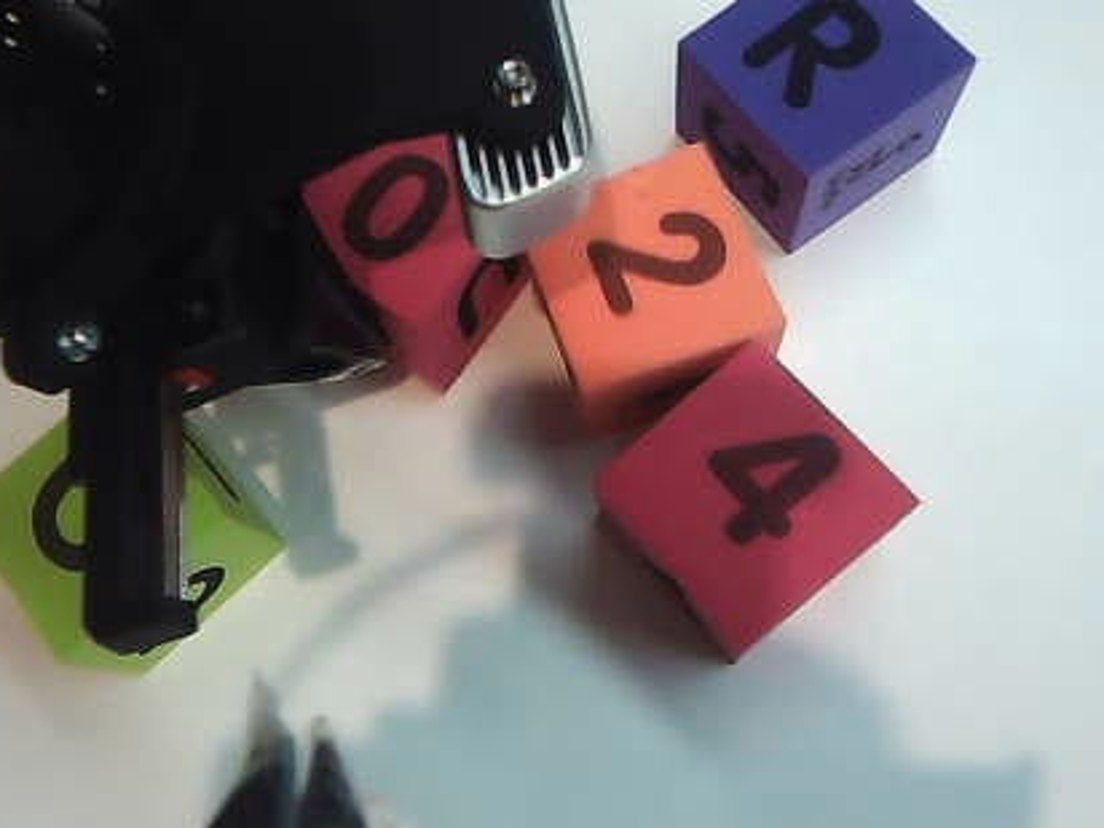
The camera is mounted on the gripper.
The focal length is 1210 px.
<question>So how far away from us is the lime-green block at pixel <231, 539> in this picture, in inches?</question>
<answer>12.0</answer>
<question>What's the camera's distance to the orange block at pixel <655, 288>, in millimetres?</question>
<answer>291</answer>
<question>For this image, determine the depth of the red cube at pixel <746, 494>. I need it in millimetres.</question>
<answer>272</answer>
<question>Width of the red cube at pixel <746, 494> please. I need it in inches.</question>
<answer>2.0</answer>
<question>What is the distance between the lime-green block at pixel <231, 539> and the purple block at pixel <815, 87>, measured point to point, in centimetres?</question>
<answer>18.3</answer>
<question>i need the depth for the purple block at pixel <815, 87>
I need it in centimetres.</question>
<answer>30.0</answer>
